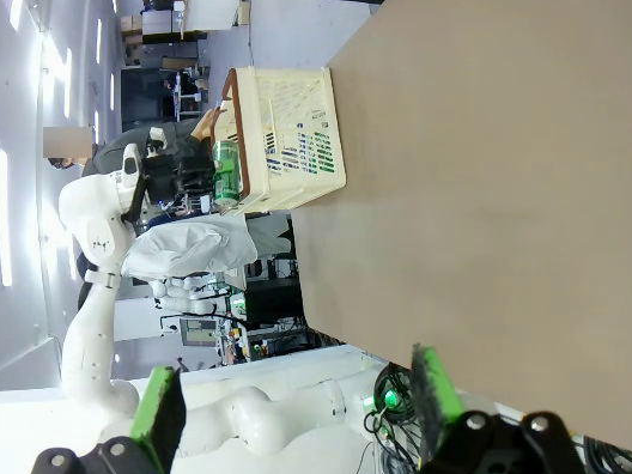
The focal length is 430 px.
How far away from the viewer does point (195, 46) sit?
579.1cm

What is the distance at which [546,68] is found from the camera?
1.186 ft

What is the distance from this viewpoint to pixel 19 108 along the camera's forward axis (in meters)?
3.111

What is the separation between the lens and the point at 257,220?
2.117 m

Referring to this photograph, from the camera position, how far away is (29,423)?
153.3 centimetres

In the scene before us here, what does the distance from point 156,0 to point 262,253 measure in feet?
15.530

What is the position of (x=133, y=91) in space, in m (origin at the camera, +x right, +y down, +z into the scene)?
(-2.478, -2.004, 5.355)

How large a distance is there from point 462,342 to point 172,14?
5.993 m

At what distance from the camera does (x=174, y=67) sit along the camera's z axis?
5.501 meters

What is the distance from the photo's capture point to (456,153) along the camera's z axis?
1.703 feet

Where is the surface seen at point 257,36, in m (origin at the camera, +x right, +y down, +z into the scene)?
(-0.614, -2.171, 4.331)

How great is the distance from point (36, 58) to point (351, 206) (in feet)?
14.004

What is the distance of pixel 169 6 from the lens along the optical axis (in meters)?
5.135

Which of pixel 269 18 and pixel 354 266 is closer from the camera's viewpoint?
pixel 354 266

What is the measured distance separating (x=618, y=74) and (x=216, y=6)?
17.251ft

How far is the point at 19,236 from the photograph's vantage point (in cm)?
302.7

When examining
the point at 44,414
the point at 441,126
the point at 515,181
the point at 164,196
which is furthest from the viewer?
the point at 44,414

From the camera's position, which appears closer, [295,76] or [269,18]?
[295,76]

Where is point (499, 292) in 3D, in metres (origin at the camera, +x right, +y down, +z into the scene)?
(0.213, 0.063, 0.470)

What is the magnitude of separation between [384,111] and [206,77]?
5.862 m

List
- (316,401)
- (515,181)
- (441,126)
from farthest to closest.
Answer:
1. (316,401)
2. (441,126)
3. (515,181)

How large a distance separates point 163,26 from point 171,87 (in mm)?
881

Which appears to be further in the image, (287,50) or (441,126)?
(287,50)
